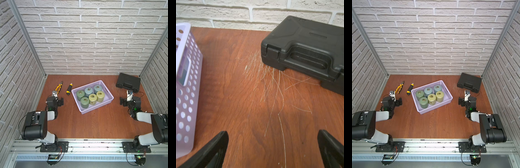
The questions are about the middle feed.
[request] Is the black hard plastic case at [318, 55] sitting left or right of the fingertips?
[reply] Right
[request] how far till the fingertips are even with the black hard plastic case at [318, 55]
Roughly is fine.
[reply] 5 inches
